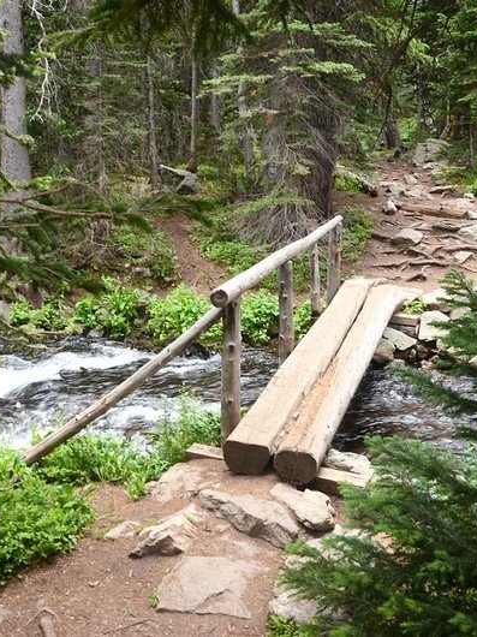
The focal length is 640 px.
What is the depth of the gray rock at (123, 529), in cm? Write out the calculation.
Endpoints: (103, 536), (139, 524)
Physical size: about 28.8 cm
Apparent size = sqrt((139 - 103)^2 + (536 - 524)^2) = 38 px
Depth = focal length * physical size / apparent size = 640 * 28.8 / 38 = 485.1 cm
